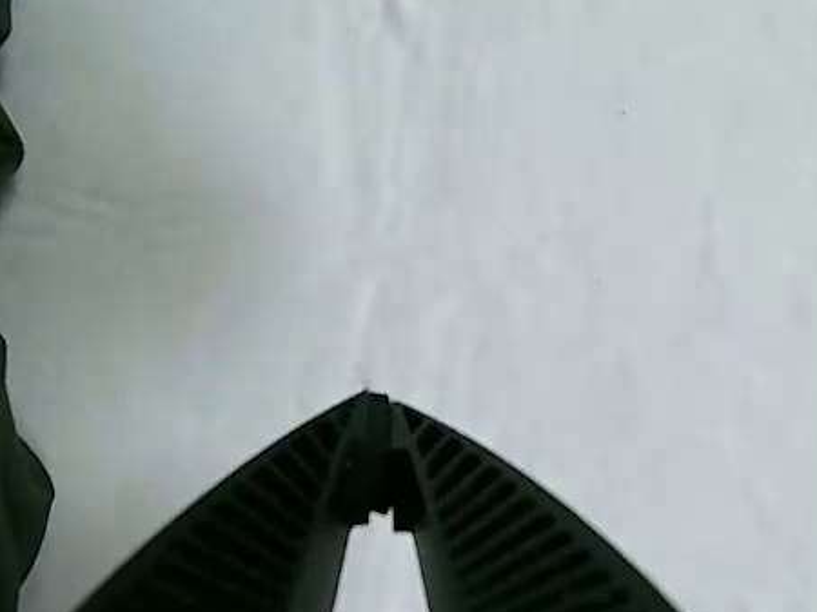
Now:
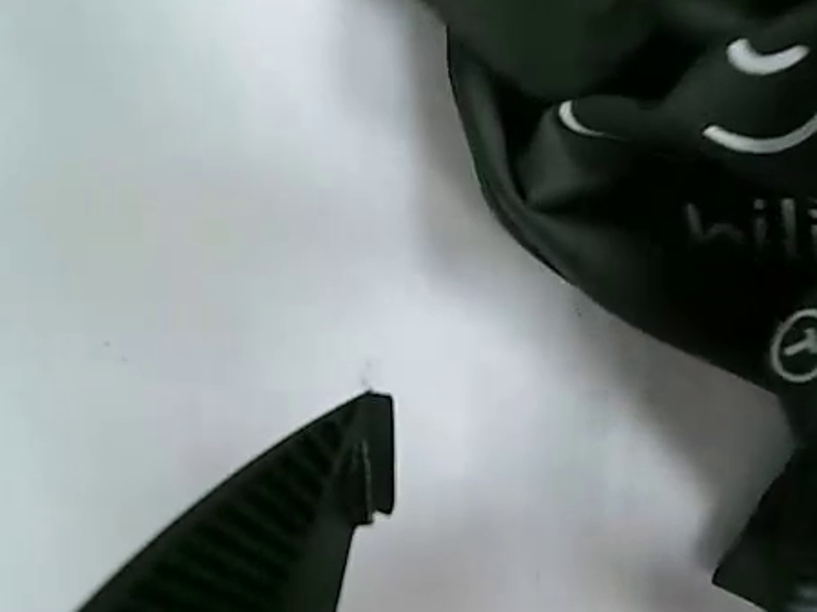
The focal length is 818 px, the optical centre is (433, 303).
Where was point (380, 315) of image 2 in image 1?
out of view
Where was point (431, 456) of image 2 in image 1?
out of view
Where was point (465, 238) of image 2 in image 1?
hidden
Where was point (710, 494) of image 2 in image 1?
out of view
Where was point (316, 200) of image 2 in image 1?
[69, 525]
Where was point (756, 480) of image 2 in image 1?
out of view
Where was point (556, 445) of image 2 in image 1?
out of view
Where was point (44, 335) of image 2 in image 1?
out of view
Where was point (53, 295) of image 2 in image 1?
out of view
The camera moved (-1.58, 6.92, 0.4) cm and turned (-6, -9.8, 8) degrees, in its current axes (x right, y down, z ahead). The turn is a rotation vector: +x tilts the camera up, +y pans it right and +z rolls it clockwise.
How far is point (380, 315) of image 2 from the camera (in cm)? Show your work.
In image 1: out of view, so can't triangulate
Estimated depth ≈ 21.6 cm
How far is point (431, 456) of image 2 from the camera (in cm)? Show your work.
In image 1: out of view, so can't triangulate
Estimated depth ≈ 21.8 cm
